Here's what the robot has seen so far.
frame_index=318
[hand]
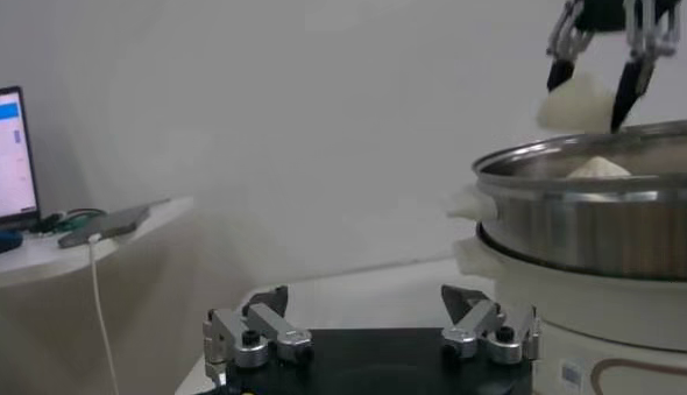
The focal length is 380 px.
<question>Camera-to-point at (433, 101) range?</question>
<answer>around 0.692 m</answer>
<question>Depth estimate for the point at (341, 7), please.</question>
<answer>around 0.674 m</answer>
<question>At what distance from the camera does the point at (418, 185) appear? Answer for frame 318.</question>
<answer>around 0.726 m</answer>
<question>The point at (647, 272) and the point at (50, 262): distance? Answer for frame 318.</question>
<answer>around 0.513 m</answer>
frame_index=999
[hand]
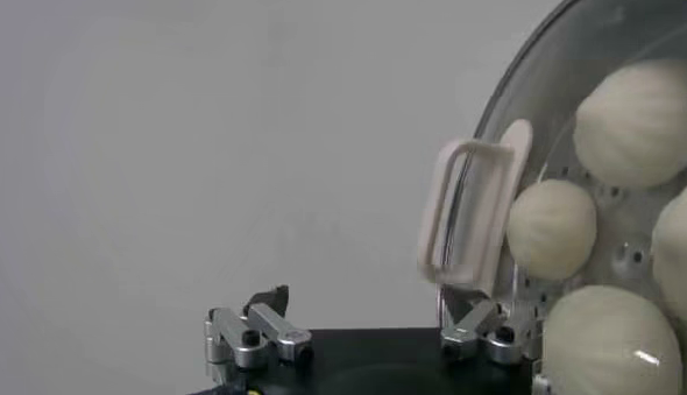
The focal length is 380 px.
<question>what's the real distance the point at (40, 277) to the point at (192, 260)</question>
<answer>around 0.232 m</answer>
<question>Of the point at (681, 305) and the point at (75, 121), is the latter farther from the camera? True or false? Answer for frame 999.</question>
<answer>true</answer>
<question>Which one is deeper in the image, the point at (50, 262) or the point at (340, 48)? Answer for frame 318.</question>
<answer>the point at (340, 48)</answer>
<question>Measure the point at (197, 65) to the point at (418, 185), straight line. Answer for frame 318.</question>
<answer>around 0.472 m</answer>
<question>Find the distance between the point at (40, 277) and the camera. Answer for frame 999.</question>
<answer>around 0.570 m</answer>
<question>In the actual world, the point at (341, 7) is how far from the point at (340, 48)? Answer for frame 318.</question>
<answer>around 0.068 m</answer>
